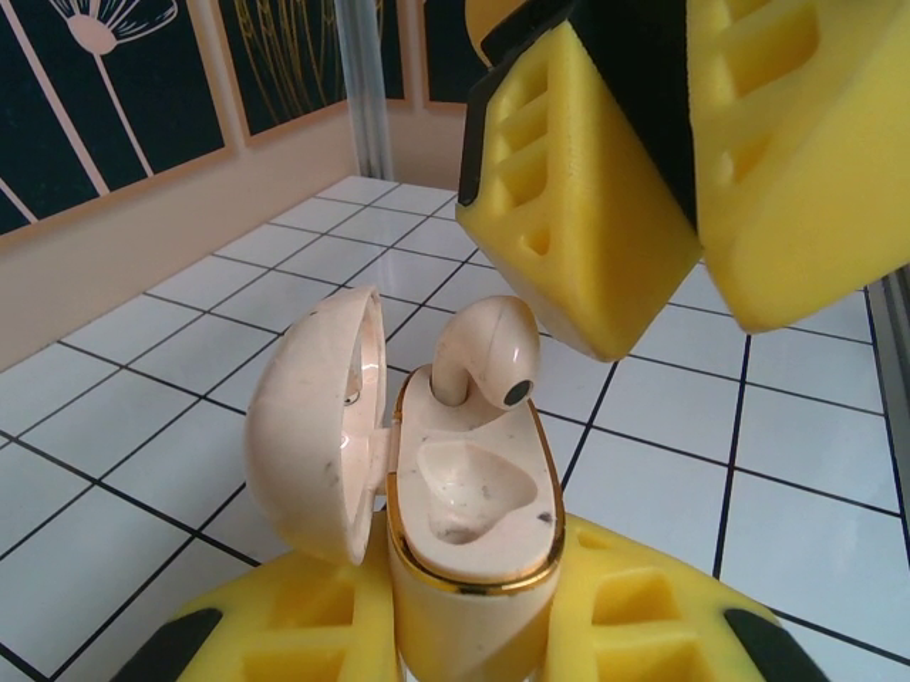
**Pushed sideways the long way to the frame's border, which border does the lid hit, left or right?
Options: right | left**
right

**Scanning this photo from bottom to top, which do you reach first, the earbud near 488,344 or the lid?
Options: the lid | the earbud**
the lid

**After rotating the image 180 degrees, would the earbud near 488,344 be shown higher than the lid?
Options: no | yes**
no

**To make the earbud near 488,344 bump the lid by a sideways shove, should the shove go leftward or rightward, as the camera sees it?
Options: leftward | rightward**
leftward

